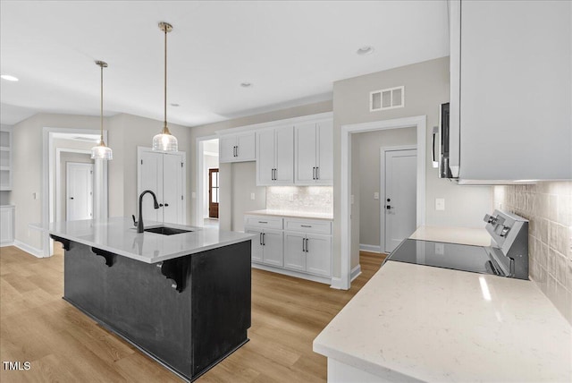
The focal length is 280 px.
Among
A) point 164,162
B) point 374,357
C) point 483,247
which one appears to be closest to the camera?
point 374,357

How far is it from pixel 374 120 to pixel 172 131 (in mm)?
4328

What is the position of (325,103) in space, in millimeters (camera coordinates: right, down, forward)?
(604, -1337, 4176)

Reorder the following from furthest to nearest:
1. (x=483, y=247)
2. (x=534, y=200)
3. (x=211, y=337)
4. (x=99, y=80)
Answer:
(x=99, y=80)
(x=211, y=337)
(x=483, y=247)
(x=534, y=200)

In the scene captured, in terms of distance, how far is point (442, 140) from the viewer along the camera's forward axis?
3.94ft

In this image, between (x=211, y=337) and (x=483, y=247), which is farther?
(x=211, y=337)

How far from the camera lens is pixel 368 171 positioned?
17.9 feet

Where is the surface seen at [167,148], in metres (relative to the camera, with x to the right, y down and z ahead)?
(-1.17, -0.43, 2.72)

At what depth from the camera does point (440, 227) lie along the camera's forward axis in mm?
2596

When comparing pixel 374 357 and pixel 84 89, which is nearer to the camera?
pixel 374 357

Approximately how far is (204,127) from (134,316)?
4394mm

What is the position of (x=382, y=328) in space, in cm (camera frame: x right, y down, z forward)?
(26, 37, 74)

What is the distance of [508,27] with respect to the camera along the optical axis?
0.63m

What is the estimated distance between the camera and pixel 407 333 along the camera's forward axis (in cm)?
72

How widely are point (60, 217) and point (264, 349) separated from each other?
27.1 feet

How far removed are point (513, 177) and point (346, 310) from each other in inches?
22.6

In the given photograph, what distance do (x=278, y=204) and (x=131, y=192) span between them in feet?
9.29

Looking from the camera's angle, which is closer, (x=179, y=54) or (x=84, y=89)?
(x=179, y=54)

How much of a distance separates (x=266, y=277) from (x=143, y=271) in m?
2.05

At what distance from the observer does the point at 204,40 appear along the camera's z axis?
2.58m

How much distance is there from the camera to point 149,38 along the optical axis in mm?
2537

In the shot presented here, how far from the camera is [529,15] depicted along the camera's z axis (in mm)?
612

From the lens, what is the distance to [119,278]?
8.08 ft
